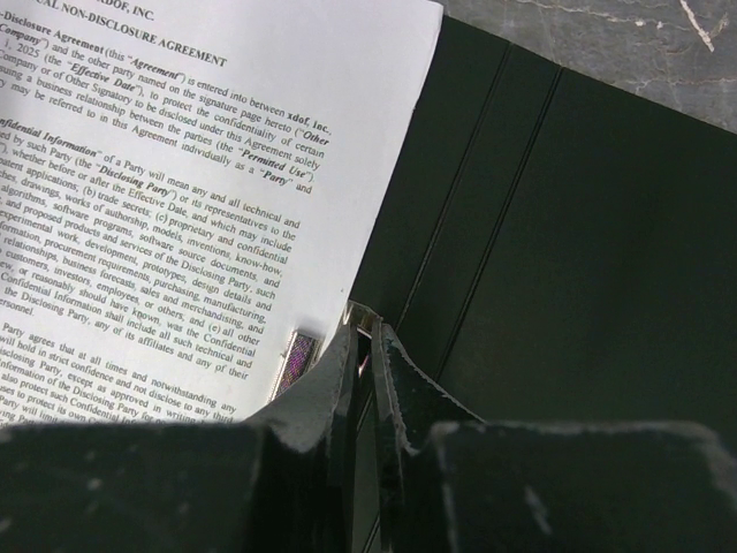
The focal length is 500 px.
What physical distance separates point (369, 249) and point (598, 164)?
0.086 metres

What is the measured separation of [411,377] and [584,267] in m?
0.106

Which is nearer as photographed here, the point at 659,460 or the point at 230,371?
the point at 659,460

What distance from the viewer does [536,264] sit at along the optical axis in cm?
17.7

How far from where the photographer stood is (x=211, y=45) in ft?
0.557

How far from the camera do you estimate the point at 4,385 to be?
0.179 m

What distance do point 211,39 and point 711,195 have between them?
0.183 meters

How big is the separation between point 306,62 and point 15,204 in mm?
114

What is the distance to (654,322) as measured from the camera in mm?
178

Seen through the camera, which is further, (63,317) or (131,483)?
(63,317)

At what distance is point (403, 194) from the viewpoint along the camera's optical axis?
0.571 ft

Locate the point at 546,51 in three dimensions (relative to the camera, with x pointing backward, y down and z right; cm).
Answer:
(-17.3, -7.9, 6.2)

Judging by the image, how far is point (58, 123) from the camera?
0.172 metres

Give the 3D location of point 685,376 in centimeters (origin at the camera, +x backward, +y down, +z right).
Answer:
(-18.0, 3.6, 11.6)

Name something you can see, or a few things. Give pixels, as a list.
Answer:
- metal clip (303,361)

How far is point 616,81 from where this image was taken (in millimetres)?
174

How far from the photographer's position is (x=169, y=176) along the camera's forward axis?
0.173 metres
